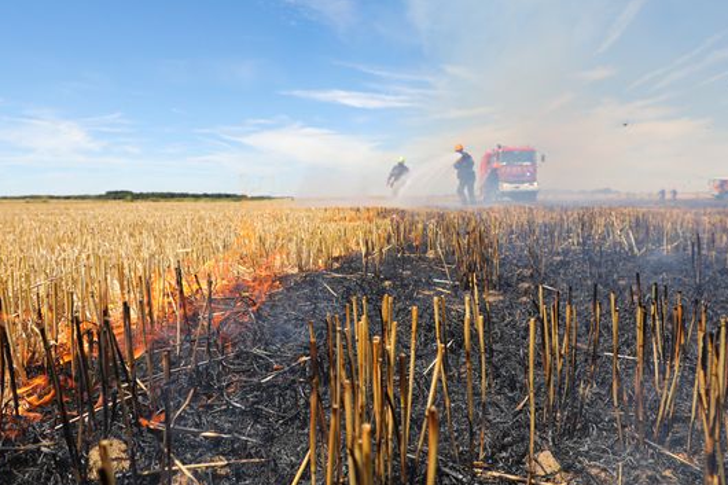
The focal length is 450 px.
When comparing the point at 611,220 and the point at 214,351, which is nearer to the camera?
the point at 214,351

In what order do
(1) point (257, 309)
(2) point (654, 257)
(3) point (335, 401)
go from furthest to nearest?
(2) point (654, 257)
(1) point (257, 309)
(3) point (335, 401)

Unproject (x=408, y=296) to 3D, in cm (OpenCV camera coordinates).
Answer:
(53, 64, 537)

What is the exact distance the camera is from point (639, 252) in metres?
8.08

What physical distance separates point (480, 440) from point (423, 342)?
55.1 inches

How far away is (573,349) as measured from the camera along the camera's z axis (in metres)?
2.91

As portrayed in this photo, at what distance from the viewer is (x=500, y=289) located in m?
5.70

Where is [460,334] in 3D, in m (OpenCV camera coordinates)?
(0.90, 0.86, 4.22)

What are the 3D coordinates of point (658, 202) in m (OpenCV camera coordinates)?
(15.70, -2.12, 24.32)

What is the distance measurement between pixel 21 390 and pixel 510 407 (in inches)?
134

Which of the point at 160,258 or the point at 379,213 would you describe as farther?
the point at 379,213

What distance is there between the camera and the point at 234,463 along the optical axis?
2.53 m

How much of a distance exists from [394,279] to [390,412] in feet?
12.8

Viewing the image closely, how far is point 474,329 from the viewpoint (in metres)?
4.26

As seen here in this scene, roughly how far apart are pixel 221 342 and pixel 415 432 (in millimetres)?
1730

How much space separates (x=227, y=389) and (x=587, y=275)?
17.2ft

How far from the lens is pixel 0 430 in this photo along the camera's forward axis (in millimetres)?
2423

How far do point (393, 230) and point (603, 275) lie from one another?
11.0 ft

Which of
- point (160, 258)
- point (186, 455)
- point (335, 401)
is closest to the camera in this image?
point (335, 401)

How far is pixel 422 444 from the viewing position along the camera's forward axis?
255 cm

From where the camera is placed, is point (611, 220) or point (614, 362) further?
point (611, 220)

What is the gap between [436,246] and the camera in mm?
7484

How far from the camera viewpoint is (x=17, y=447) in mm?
2399
